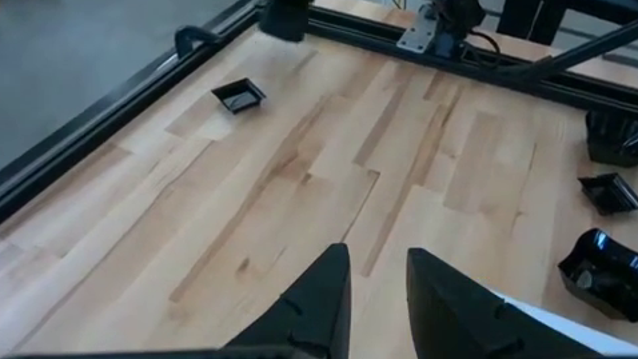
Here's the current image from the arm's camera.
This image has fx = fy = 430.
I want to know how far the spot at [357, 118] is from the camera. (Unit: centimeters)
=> 64.6
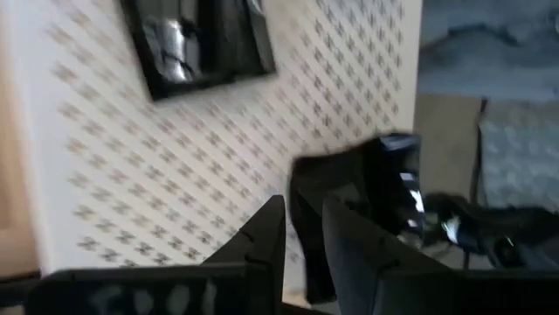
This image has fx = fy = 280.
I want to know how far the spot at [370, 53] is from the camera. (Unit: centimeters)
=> 18.6
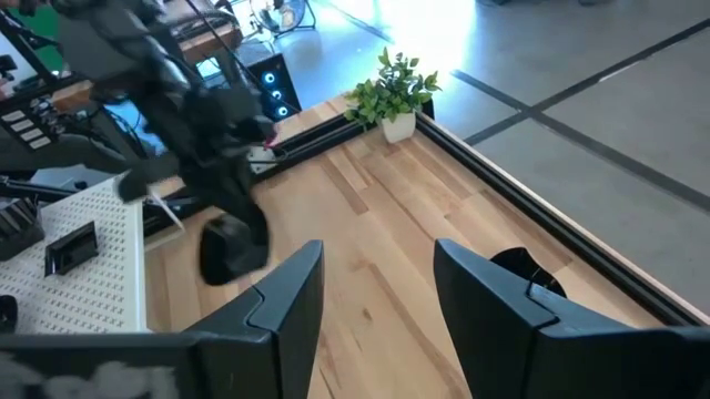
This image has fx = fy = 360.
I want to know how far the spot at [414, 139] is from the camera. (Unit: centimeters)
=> 71.7
